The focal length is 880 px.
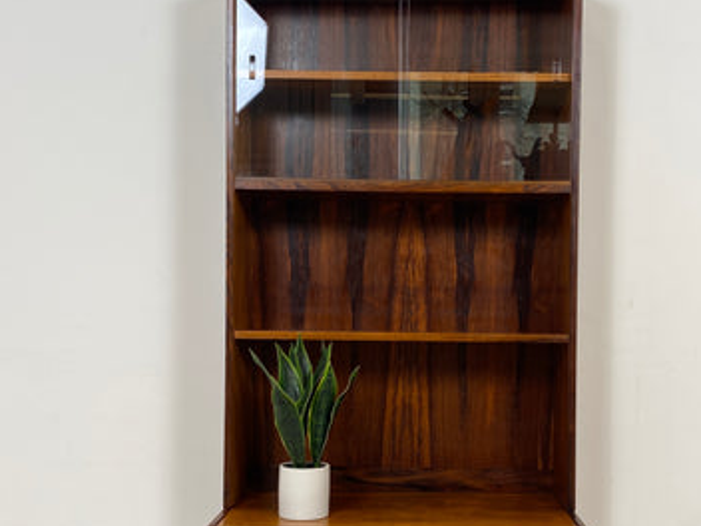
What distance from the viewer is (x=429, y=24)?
2.11m

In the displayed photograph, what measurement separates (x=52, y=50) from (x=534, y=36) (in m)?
1.17

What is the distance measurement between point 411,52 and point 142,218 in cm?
77

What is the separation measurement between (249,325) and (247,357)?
0.08 meters

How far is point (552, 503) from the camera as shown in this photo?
198 centimetres

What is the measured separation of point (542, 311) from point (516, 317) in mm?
65

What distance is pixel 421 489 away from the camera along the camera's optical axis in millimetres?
2103

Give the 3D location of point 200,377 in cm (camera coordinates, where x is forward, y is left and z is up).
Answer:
(222, 37, -29)

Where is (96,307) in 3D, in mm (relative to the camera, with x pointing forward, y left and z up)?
(2237, 626, -114)

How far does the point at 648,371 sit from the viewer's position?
6.99ft

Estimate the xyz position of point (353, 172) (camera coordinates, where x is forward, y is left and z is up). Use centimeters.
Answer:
(204, -1, 20)

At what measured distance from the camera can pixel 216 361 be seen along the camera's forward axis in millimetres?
2211

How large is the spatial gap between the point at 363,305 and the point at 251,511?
55 centimetres

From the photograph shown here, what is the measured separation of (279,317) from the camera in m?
2.16

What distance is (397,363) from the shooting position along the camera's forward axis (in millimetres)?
2133

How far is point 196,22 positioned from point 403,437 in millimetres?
1135

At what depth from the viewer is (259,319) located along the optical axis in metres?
2.15

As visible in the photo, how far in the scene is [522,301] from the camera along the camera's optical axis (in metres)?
2.11
